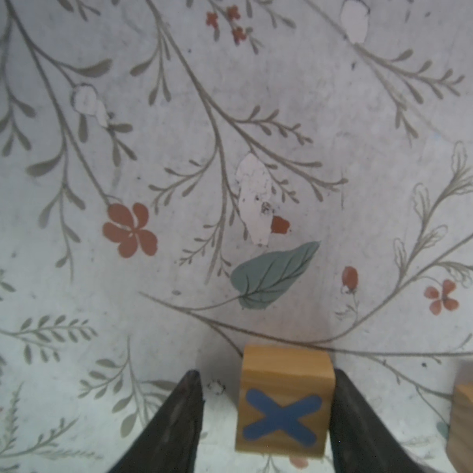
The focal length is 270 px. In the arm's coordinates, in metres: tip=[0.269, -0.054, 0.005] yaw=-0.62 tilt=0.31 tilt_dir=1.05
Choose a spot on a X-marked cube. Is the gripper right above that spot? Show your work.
X-marked cube: at (287, 381)
Spot straight below the gripper: (265, 387)
Gap right in the picture ≈ 0.008 m
Gap up in the picture ≈ 0.009 m
Picture right, in the arm's axes = (cos(yaw), sin(yaw)) = (cos(-0.62), sin(-0.62)) = (0.814, -0.581)
Picture up, in the arm's axes = (-sin(yaw), cos(yaw)) = (0.581, 0.814)
Move = gap right · picture right + gap up · picture up = 0.008 · (0.814, -0.581) + 0.009 · (0.581, 0.814) = (0.012, 0.003) m
New position = tip + move = (0.269, -0.054) + (0.012, 0.003) = (0.281, -0.051) m
Length of the move = √(0.012² + 0.003²) = 0.012 m
Lined up (within 0.02 m)? 0.012 < 0.02, so yes
